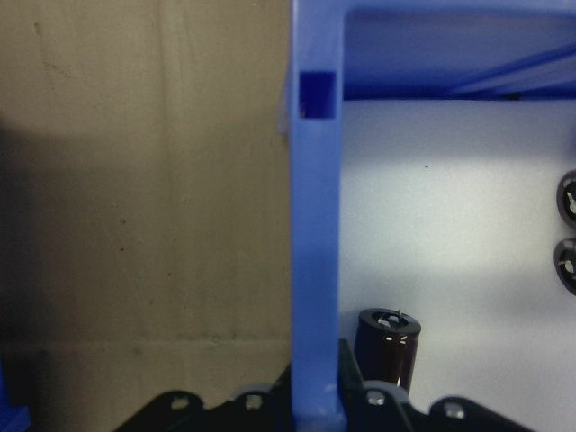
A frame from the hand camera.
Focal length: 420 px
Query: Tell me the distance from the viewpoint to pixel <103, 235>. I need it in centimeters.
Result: about 24.4 cm
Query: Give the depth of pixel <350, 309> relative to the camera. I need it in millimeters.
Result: about 213 mm
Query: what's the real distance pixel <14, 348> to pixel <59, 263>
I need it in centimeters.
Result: about 6.5 cm
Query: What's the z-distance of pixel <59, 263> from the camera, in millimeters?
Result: about 247 mm
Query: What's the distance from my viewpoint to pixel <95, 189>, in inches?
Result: about 9.4 in
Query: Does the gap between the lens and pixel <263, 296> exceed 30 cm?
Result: no
